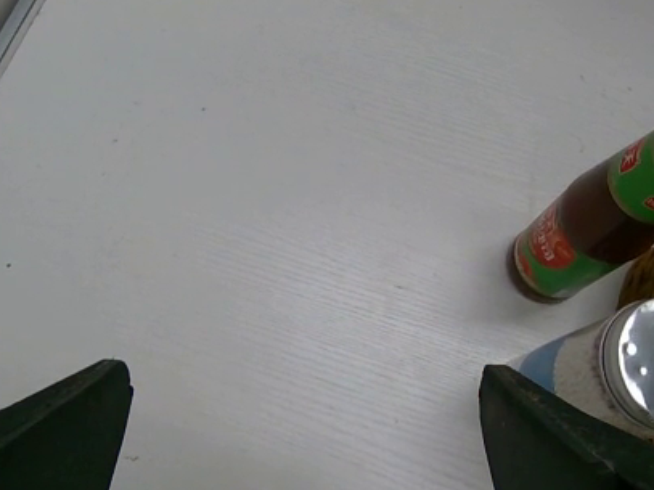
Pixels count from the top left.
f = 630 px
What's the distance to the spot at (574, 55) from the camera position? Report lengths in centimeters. 48.4 cm
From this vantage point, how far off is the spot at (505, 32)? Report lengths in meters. 0.486 m
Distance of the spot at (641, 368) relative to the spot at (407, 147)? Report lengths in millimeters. 240 mm
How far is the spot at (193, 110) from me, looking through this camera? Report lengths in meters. 0.445 m
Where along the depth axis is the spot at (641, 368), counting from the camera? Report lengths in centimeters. 24.9 cm
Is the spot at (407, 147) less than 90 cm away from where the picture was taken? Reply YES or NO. YES
